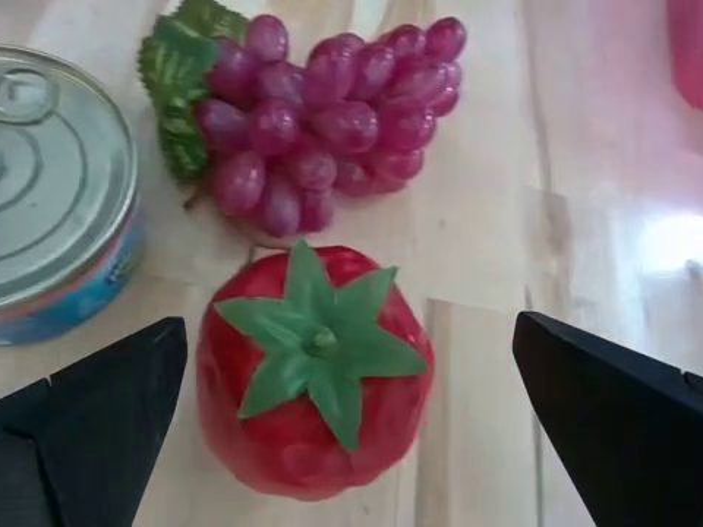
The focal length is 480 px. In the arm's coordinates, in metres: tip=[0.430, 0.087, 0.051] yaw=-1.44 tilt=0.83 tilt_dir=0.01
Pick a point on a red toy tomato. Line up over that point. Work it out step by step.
Red toy tomato: at (312, 365)
Spot straight below the gripper: (362, 340)
Offset right in the image ≈ -0.012 m
Offset up in the image ≈ -0.006 m
Image right, in the arm's axes = (cos(yaw), sin(yaw)) = (cos(-1.44), sin(-1.44)) = (0.130, -0.991)
Image up, in the arm's axes = (-sin(yaw), cos(yaw)) = (0.991, 0.130)
Move = offset right · image right + offset up · image up = -0.012 · (0.130, -0.991) + (-0.006) · (0.991, 0.130) = (-0.008, 0.011) m
New position = tip + move = (0.430, 0.087) + (-0.008, 0.011) = (0.422, 0.098) m
Length of the move = √((-0.008)² + 0.011²) = 0.014 m
Lined up already (within 0.02 m)? 0.014 < 0.02, so yes
